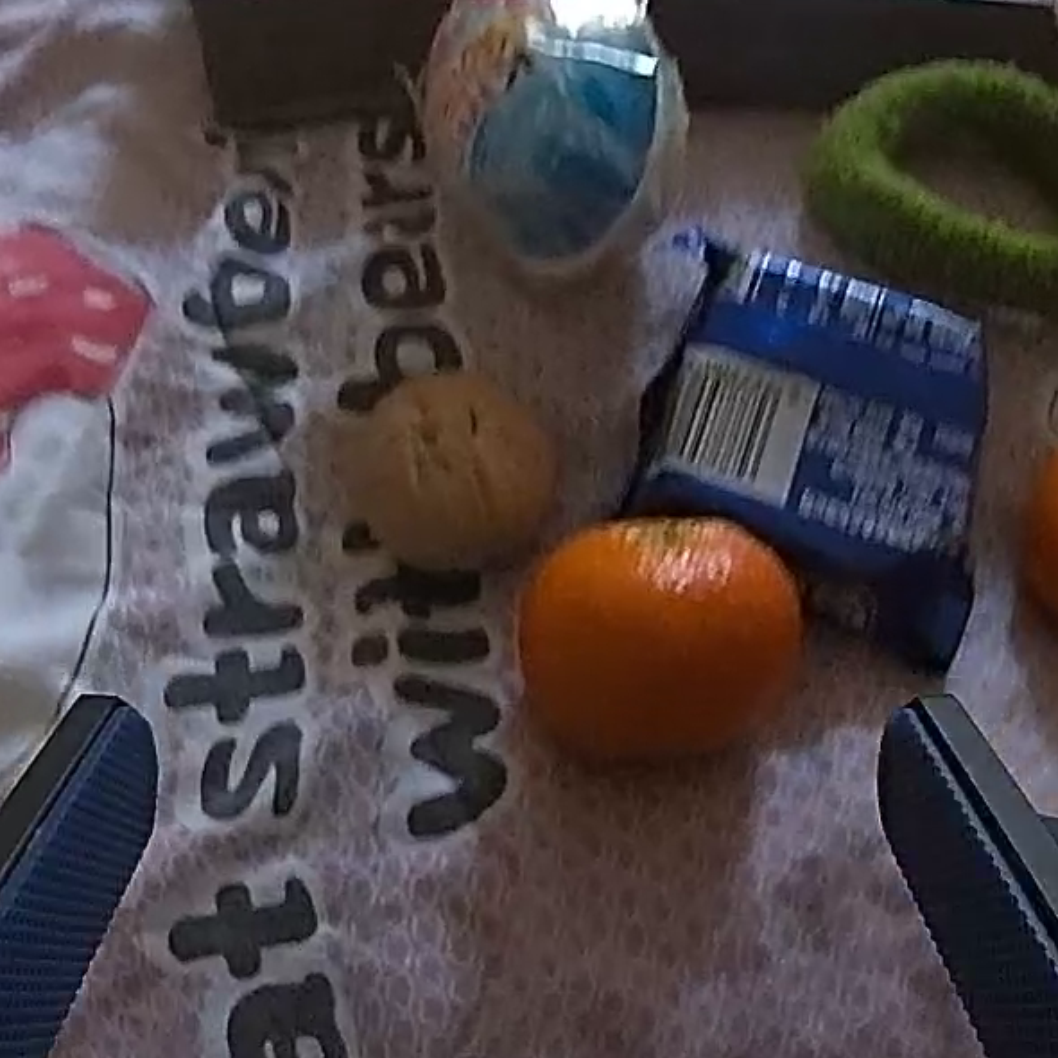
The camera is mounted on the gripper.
If a finger tracing straight across the picture must touch the blue snack packet at (818,404) before the brown nut at (450,468), does it start from the right or left?
Right.
Which way do you tap the blue snack packet at (818,404), right or left in this view, to open the gap between it and the brown nut at (450,468)?
Right.
